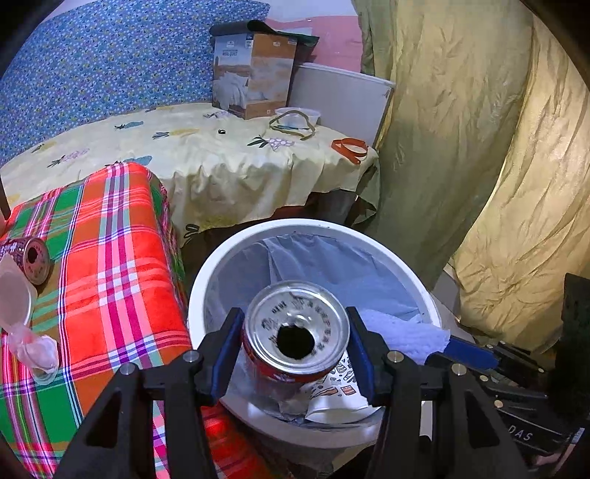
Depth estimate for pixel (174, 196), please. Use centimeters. 47.7 cm or so.
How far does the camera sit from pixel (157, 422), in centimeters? Pixel (157, 422) sits about 9.5 cm away.
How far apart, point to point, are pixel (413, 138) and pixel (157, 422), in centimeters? Approximately 102.6 cm.
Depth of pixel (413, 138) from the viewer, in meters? Its depth is about 0.729 m.
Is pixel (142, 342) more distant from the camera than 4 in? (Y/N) Y
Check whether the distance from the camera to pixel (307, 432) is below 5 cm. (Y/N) N
